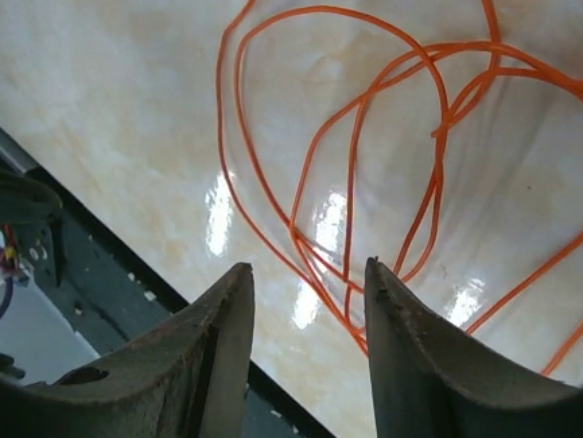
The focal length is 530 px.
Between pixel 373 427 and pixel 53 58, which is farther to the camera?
pixel 53 58

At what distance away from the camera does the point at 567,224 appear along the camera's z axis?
0.462 ft

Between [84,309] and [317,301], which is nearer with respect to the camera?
[317,301]

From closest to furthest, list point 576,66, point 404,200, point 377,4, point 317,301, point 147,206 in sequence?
point 576,66
point 377,4
point 404,200
point 317,301
point 147,206

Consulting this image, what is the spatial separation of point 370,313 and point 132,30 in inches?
6.98

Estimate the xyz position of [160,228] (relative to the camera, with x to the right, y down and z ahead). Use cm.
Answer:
(-7.1, 0.5, 29.4)

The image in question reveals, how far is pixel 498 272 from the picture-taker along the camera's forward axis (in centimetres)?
16.2

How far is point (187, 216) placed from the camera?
270mm

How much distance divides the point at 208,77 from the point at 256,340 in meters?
0.133

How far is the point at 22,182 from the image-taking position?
0.519ft

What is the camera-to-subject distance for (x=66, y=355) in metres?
0.466

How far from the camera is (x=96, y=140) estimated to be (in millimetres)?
304

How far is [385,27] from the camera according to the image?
0.479 ft

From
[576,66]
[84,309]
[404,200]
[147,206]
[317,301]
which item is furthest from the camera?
[84,309]

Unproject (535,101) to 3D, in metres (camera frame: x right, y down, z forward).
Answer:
(0.064, -0.031, 0.134)

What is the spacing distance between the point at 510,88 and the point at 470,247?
0.052m

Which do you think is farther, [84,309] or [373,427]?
[84,309]

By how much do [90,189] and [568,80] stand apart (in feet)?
0.928

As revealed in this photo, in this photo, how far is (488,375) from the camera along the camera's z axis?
0.073m

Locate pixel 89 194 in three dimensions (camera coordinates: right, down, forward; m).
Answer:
(-0.126, -0.015, 0.336)

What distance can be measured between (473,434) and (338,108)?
14.1 cm

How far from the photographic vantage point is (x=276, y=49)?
0.187m

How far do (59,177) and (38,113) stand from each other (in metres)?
0.043
